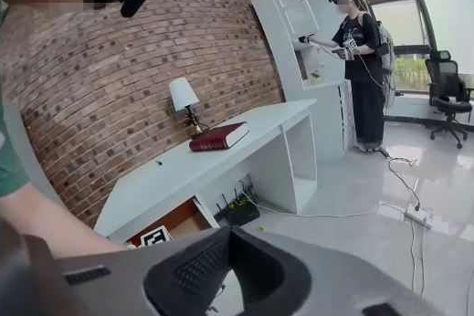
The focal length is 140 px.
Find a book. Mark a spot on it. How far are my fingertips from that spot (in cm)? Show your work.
Where the fingertips would meet: at (223, 223), depth ~ 10.7 cm
Book: at (222, 138), depth ~ 45.8 cm
Forward = object depth - fingertip depth = 45.8 - 10.7 = 35.1 cm
Right of the fingertips ~ -2.5 cm
Down from the fingertips ~ -12.4 cm
Distance = sqrt(forward**2 + right**2 + down**2) = sqrt(35.1**2 + (-2.5)**2 + (-12.4)**2) = 37.3 cm
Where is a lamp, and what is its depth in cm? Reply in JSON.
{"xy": [184, 96], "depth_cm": 73.8}
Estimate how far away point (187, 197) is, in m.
0.39
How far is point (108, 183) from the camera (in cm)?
68.4
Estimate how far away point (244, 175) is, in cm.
118.2
